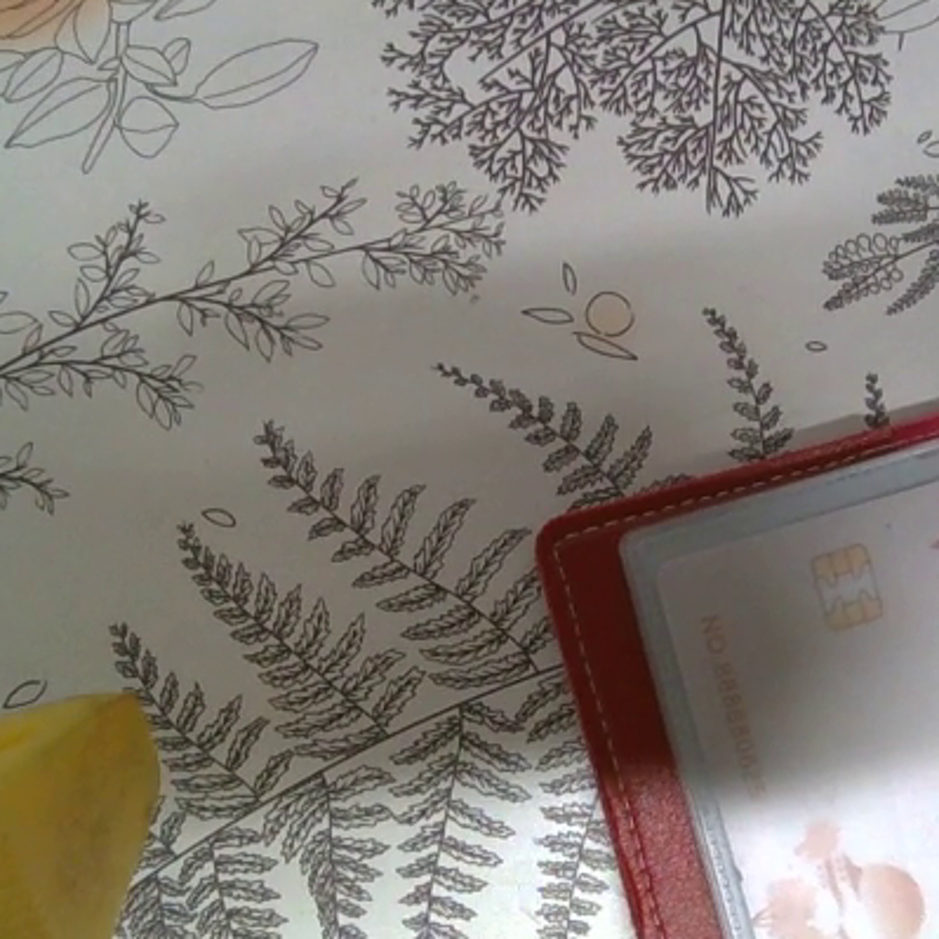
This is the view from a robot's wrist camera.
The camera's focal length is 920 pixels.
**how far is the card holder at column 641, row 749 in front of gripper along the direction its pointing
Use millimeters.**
approx. 31 millimeters

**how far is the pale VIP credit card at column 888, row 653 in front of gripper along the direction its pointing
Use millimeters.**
approx. 38 millimeters

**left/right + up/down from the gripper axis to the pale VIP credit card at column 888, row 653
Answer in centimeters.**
right: 4.3 centimeters and down: 2.4 centimeters

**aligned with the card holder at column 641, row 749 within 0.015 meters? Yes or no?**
no

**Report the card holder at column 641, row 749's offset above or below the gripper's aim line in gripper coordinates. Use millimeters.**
down: 36 millimeters

